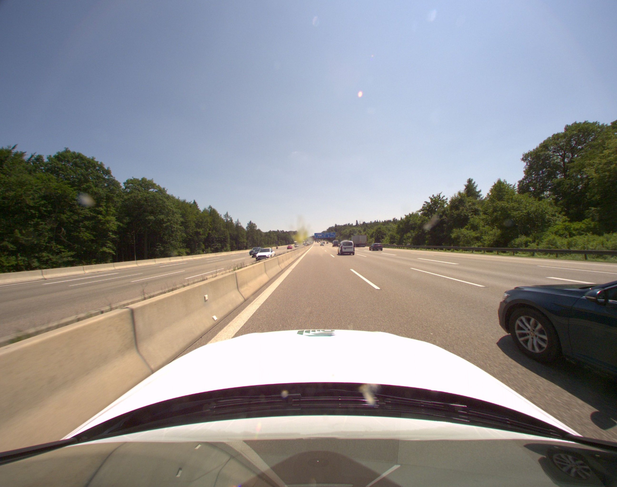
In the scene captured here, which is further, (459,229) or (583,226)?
(459,229)

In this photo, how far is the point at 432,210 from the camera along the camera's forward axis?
54.1m

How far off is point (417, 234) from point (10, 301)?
190ft

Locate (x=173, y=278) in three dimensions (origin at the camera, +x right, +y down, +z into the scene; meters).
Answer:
(-8.95, 2.30, 14.82)

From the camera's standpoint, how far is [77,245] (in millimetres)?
44752

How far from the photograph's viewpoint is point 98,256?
5137 cm

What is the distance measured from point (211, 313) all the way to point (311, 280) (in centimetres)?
536

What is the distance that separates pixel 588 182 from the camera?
1250 inches

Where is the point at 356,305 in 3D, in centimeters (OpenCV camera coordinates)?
(107, 152, 560)

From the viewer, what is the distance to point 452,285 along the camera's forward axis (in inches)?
314

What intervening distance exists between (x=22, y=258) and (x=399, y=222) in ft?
260

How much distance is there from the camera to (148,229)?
6278 cm

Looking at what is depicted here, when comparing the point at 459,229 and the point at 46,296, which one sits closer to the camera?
the point at 46,296

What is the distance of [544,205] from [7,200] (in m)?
77.6

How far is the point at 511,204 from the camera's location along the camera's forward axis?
30373mm

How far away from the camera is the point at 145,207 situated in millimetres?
59881

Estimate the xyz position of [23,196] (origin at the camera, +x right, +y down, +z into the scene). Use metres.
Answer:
(-48.04, -7.52, 38.33)

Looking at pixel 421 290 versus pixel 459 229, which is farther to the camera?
pixel 459 229

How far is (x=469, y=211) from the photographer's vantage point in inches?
1643

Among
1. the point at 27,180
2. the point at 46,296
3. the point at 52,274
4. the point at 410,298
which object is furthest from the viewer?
the point at 27,180

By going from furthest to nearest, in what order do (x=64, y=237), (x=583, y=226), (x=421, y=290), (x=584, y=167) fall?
(x=64, y=237) > (x=584, y=167) > (x=583, y=226) > (x=421, y=290)

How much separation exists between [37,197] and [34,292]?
4329cm

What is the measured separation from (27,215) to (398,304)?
61.4 m
